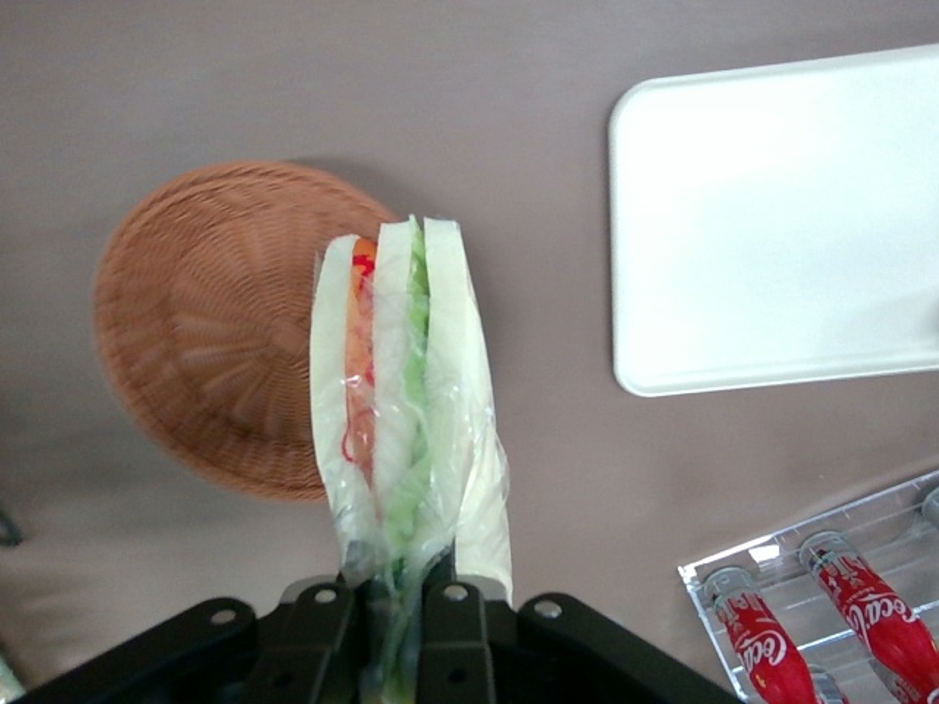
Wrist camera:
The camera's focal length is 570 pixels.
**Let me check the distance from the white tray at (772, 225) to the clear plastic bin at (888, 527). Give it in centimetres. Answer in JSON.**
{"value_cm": 36.6}

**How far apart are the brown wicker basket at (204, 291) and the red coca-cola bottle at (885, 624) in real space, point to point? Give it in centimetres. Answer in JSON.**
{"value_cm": 65.1}

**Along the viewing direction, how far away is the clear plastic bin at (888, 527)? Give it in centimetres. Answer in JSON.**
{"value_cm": 59.5}

